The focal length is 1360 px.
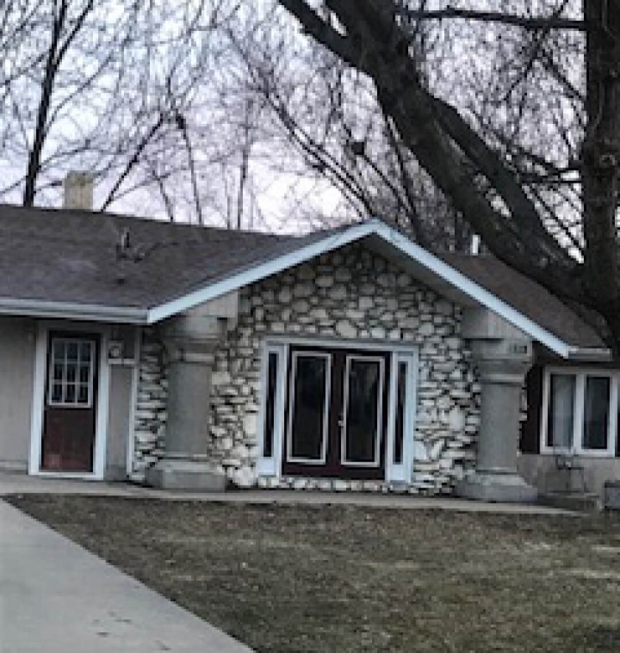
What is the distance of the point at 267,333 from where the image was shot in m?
20.0

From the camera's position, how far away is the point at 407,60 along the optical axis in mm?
7020

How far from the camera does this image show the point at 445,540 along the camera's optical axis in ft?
49.7

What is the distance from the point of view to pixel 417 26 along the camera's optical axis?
7258 millimetres

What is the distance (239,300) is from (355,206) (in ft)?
50.3

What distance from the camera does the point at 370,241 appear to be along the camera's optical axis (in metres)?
20.0

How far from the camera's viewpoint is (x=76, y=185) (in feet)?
80.1

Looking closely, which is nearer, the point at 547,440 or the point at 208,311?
the point at 208,311

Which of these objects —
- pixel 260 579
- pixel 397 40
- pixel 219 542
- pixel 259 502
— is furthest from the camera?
pixel 259 502

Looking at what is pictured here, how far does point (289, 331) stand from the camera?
20.0 meters

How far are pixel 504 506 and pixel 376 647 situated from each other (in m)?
11.3

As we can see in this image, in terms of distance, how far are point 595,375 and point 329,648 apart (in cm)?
1442

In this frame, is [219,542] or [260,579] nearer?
[260,579]

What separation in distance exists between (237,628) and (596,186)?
151 inches

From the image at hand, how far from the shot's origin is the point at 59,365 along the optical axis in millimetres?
19328

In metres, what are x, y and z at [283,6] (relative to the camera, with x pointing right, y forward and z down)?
(-0.14, 7.29, -1.72)

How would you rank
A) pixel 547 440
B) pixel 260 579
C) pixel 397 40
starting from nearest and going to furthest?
pixel 397 40
pixel 260 579
pixel 547 440

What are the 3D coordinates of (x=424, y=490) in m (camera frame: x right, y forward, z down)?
(1.75, 20.77, 2.51)

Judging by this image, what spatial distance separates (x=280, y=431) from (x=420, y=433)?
7.27 feet

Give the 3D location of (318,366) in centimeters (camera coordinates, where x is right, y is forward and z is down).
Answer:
(12, 2038, 60)

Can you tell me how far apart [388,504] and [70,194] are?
30.4ft

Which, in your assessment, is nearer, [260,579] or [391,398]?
[260,579]

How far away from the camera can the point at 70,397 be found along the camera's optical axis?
63.4 ft
